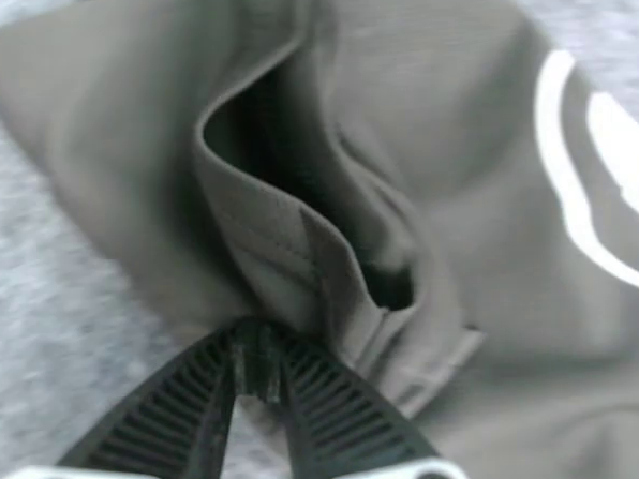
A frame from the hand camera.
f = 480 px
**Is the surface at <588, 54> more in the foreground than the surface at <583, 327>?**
nope

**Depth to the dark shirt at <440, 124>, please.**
13.8 cm

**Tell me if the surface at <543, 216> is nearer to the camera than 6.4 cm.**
nope

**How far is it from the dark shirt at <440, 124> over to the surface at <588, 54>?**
6.3 cm

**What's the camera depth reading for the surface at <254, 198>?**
11.9 cm

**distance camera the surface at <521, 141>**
13.7 cm

